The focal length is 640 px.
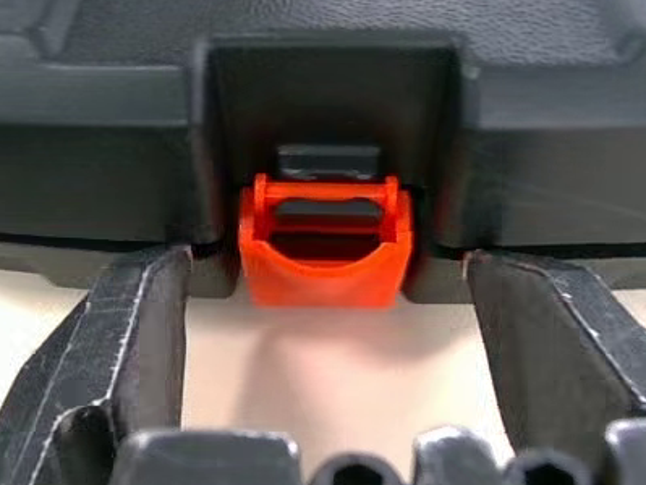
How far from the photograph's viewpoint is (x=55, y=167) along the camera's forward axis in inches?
3.50

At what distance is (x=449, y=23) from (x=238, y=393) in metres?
0.080

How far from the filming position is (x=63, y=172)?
89 mm

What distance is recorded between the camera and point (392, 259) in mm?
101

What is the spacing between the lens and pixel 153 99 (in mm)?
82

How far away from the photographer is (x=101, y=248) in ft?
0.346

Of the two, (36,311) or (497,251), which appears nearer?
(497,251)

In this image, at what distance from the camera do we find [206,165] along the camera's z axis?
0.290 ft

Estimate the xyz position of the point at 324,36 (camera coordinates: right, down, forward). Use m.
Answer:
(0.000, -0.027, 0.084)

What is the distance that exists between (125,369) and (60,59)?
0.044m

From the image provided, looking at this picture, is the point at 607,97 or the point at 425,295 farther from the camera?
the point at 425,295

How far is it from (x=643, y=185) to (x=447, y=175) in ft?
0.086

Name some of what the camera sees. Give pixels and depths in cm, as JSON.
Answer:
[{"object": "orange latch", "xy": [321, 240], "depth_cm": 10.3}]

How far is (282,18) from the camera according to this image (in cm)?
8.6

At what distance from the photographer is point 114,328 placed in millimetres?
72

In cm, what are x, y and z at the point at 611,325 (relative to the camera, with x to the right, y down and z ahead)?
(3.3, 0.9, 7.5)

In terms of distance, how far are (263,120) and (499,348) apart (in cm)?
4.9
